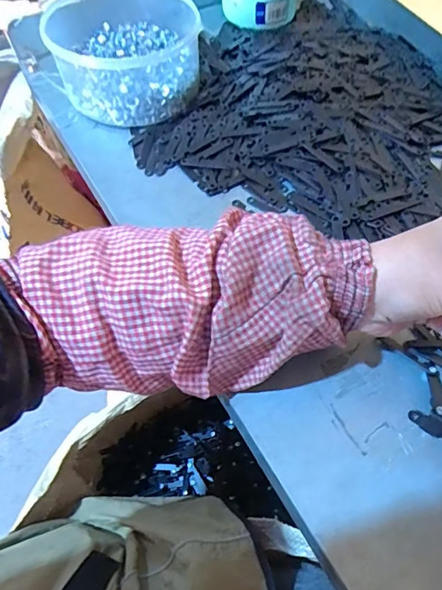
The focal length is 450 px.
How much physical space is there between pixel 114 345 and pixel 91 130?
0.979 feet

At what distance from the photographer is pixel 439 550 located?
0.247 metres

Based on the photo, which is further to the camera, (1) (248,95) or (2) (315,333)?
(1) (248,95)

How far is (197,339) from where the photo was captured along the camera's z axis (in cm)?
27.8

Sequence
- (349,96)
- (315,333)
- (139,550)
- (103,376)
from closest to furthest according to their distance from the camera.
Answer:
(315,333)
(103,376)
(139,550)
(349,96)

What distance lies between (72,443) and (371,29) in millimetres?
604

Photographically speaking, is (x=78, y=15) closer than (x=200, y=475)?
Yes

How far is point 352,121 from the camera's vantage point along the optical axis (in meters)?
0.472

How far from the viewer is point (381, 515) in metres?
0.261

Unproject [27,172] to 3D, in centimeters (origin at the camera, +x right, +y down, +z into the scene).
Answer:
(-48.6, -29.2, 127.1)

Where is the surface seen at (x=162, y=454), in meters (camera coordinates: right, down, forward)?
(-0.082, 0.233, 0.629)

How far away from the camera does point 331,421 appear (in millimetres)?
302

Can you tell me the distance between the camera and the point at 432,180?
16.69 inches

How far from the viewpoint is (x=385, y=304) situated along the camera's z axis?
0.272 meters

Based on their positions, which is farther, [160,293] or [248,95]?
[248,95]

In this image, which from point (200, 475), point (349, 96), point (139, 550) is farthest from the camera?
point (200, 475)

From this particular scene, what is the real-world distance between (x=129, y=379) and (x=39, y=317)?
0.068m

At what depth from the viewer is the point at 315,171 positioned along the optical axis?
0.436 meters

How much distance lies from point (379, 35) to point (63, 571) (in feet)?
2.227

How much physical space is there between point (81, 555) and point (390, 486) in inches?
12.57

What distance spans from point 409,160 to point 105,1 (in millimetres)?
370

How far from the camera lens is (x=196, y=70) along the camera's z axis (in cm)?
53.0

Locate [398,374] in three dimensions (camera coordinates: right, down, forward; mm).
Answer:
(133, 61, 320)
